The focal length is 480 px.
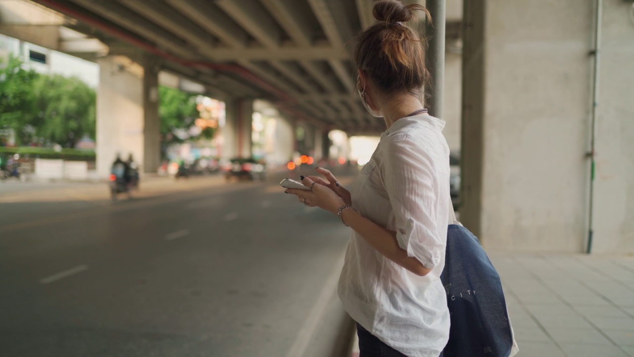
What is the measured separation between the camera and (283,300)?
6039mm

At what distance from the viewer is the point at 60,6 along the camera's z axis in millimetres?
13711

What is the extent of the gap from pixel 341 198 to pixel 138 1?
63.2 ft

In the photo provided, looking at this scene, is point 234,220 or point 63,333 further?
point 234,220

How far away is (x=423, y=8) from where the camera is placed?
1.76 meters

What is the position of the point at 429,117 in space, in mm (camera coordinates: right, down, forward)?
(370, -199, 1587)

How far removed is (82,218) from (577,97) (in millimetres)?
12145

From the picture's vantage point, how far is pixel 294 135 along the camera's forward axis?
72688 mm

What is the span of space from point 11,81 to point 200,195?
60.0ft

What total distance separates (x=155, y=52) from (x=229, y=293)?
24.2 metres

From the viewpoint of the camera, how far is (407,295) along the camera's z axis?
1.57m

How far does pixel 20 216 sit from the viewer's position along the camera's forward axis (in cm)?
622

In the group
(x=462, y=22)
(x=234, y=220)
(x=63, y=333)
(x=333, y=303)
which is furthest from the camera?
(x=234, y=220)

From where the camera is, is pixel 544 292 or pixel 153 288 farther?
pixel 153 288

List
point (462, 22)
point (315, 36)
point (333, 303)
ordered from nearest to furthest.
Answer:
1. point (333, 303)
2. point (462, 22)
3. point (315, 36)

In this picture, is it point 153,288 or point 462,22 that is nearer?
point 153,288

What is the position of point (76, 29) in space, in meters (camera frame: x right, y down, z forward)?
(-4.51, -2.80, 9.05)

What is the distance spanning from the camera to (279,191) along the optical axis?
2567 centimetres

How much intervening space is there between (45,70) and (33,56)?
0.86 feet

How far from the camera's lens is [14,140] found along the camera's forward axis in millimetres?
4480

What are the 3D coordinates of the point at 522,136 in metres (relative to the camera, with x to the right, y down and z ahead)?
(2.92, -0.60, 6.86)

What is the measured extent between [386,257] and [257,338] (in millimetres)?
3468

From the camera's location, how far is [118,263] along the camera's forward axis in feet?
25.4
